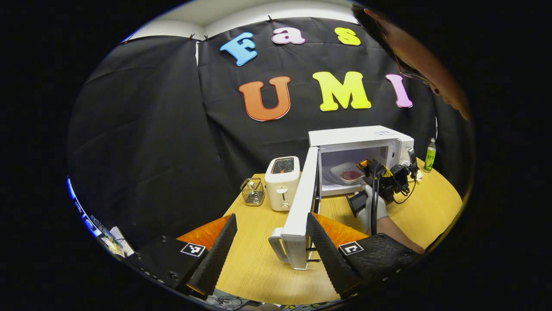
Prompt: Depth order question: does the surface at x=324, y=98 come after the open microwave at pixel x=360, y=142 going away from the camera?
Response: Yep.

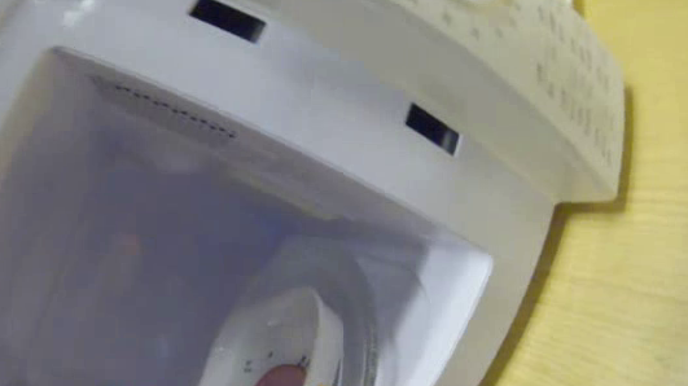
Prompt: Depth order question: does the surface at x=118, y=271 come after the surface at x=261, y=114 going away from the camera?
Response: Yep.

